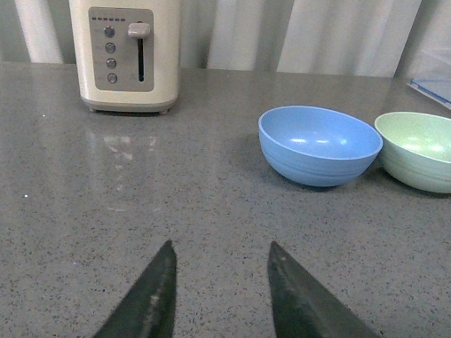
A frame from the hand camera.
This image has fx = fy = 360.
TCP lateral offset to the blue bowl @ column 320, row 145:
164 mm right
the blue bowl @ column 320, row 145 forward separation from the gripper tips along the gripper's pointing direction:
332 mm
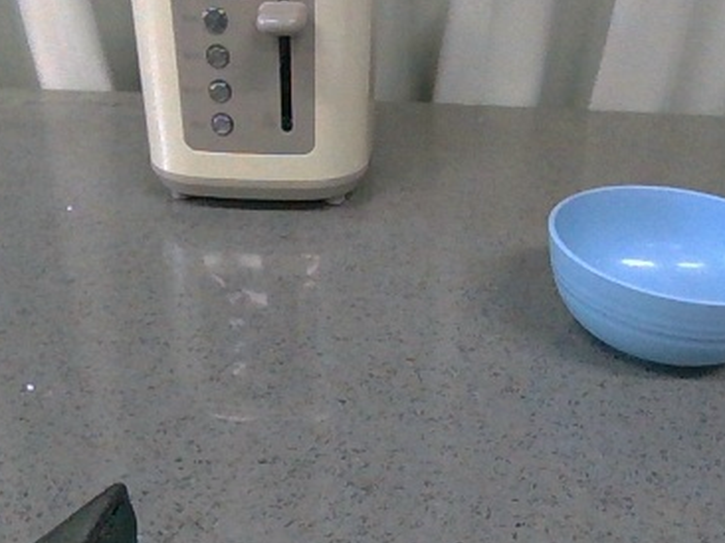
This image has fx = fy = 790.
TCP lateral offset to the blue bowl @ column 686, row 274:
163 mm right
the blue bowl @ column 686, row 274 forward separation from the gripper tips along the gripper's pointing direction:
330 mm
